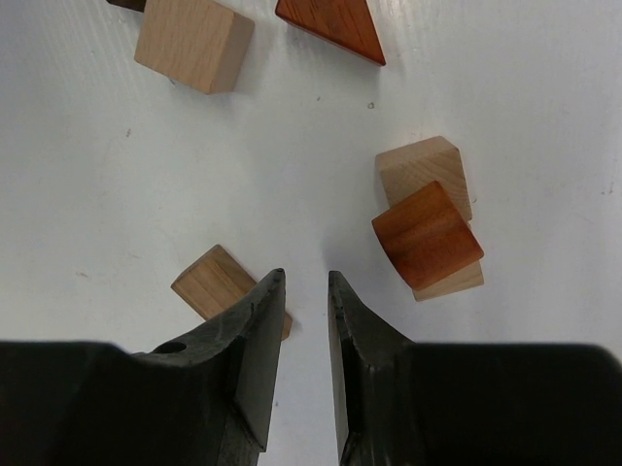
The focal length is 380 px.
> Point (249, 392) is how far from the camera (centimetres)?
8.9 centimetres.
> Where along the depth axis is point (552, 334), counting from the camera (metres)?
0.201 metres.
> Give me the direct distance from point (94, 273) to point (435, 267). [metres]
0.181 metres.
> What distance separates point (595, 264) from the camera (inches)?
7.2 inches.
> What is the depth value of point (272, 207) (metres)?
0.185 metres.
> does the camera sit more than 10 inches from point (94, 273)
No.
